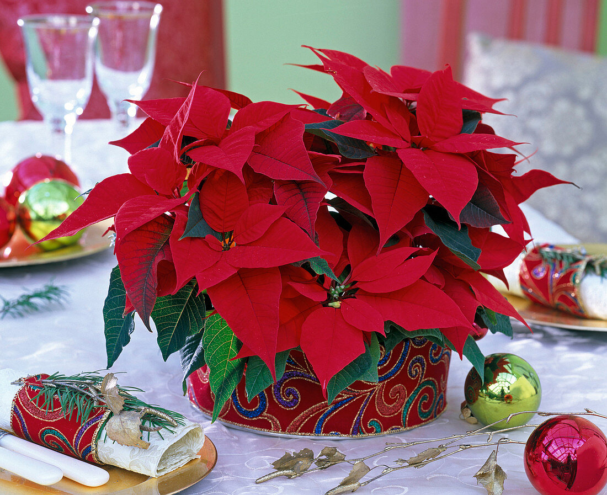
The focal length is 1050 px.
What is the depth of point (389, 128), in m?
0.696
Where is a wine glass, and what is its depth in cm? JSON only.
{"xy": [59, 71], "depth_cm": 132.4}
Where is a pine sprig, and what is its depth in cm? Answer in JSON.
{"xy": [92, 398], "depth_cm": 67.1}
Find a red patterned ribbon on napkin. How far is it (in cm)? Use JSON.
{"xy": [55, 423], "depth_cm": 66.4}
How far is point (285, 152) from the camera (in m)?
0.665
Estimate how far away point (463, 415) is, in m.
0.769
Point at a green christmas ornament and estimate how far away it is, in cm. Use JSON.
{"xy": [503, 390], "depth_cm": 74.7}
